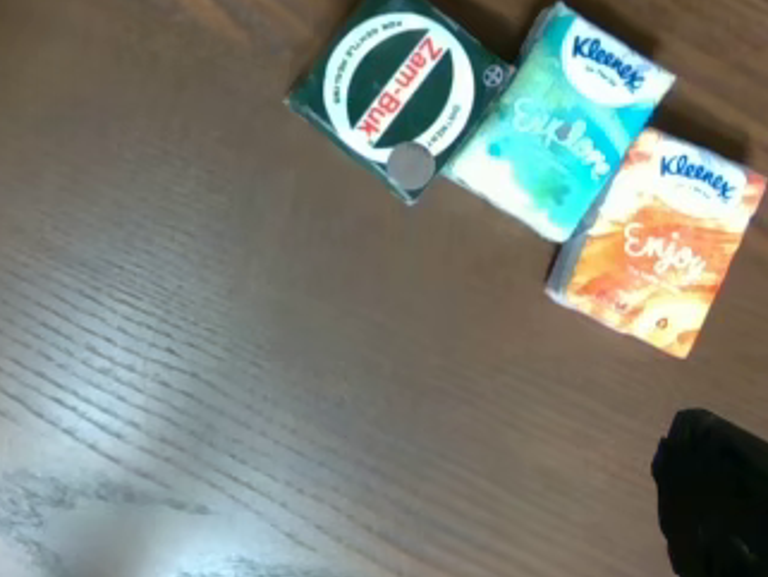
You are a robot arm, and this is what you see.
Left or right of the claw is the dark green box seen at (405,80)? My answer: right.
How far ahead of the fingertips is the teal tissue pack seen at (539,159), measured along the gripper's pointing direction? Something like 0.185 metres.
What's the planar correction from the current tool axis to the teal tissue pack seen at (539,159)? Move 0.095 metres to the right and 0.044 metres down.
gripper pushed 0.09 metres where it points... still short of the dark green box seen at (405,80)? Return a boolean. True
